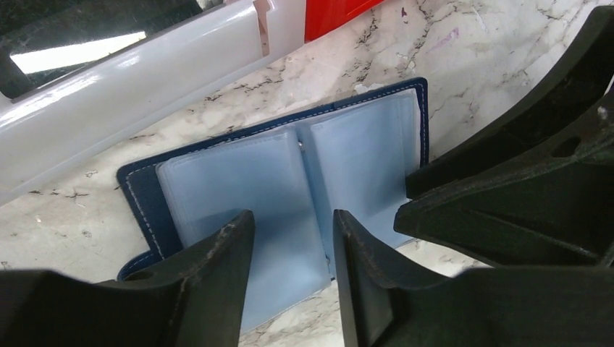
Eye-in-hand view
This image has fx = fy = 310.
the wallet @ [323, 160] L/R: Right.
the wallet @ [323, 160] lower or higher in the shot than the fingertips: Higher.
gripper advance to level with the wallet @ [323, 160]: 0.03 meters.
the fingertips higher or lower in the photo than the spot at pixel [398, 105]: Lower.
